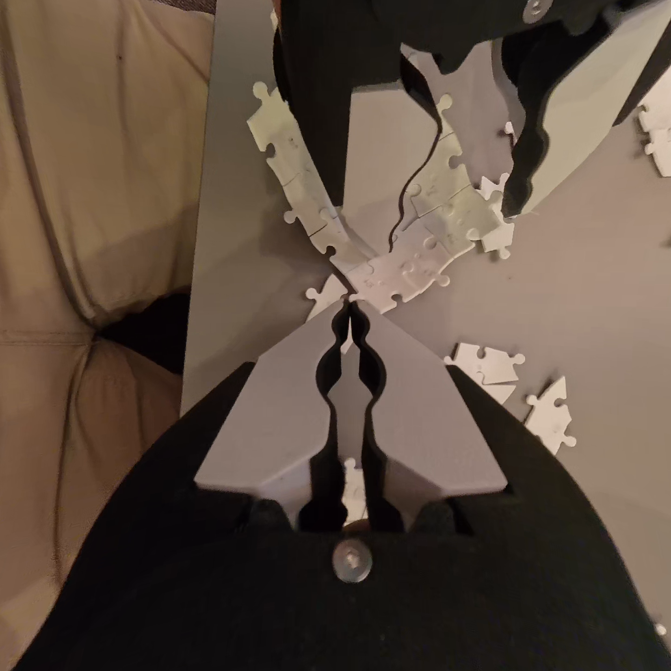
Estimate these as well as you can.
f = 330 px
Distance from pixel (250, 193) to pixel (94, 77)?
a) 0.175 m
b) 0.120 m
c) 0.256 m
b
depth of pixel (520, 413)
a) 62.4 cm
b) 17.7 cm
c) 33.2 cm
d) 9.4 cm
b
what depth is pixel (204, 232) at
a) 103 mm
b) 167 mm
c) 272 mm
b
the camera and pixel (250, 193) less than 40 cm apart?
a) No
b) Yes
b
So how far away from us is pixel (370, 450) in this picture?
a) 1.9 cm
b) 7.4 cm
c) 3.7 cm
b
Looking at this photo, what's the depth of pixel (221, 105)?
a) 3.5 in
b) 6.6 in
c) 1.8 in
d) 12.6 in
b
